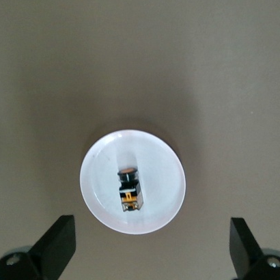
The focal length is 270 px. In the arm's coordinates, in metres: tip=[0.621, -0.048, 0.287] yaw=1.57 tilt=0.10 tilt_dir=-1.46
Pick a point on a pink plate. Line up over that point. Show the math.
Pink plate: at (99, 188)
Spot straight below the gripper: (181, 140)
Offset right in the picture ≈ -0.148 m
Offset up in the picture ≈ -0.087 m
Picture right, in the arm's axes = (cos(yaw), sin(yaw)) = (cos(1.57), sin(1.57)) = (0.001, 1.000)
Picture up, in the arm's axes = (-sin(yaw), cos(yaw)) = (-1.000, 0.001)
Move = offset right × picture right + offset up × picture up = -0.148 × (0.001, 1.000) + (-0.087) × (-1.000, 0.001) = (0.087, -0.148) m
Goal = tip + move = (0.621, -0.048) + (0.087, -0.148) = (0.708, -0.196) m
Distance to move = √(0.087² + (-0.148)²) = 0.172 m
Lined up before the move (within 0.02 m)? 0.172 ≥ 0.02, so no
